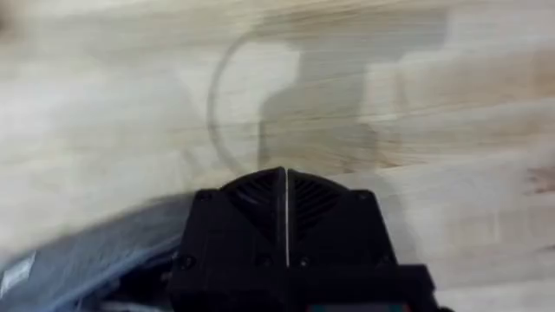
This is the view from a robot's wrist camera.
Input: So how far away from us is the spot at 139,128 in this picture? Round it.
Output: around 0.30 m
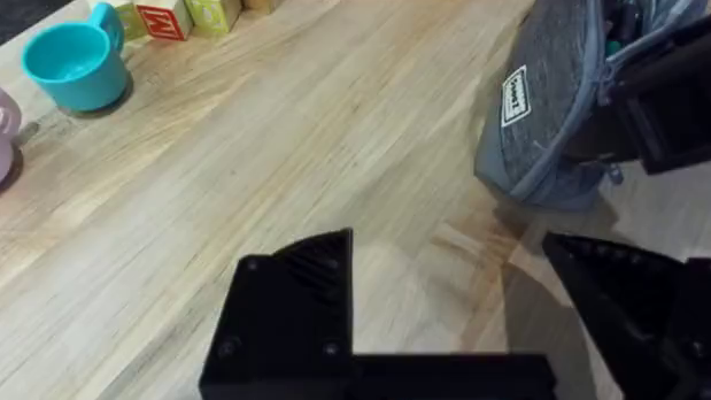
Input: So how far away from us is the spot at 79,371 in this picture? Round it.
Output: around 0.22 m
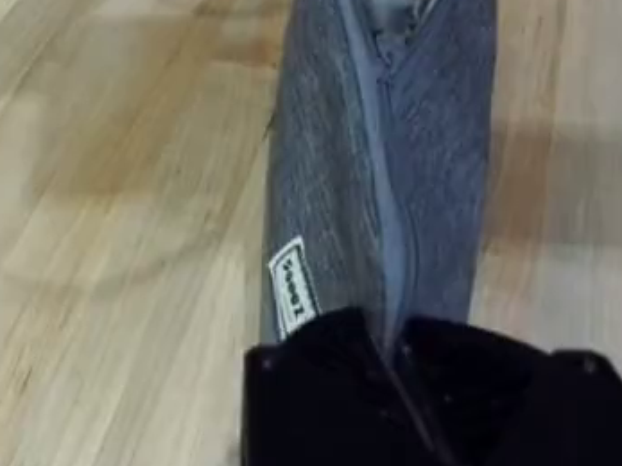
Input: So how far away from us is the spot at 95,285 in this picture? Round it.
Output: around 0.28 m
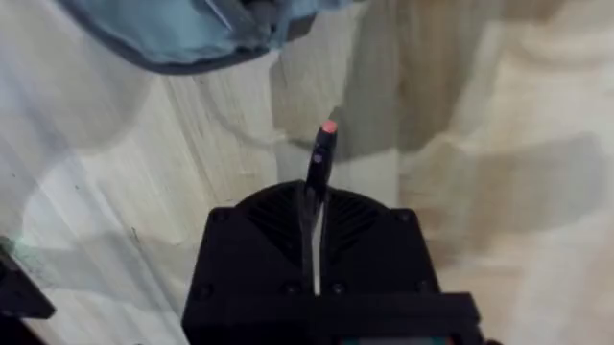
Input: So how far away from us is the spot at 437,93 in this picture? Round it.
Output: around 0.19 m
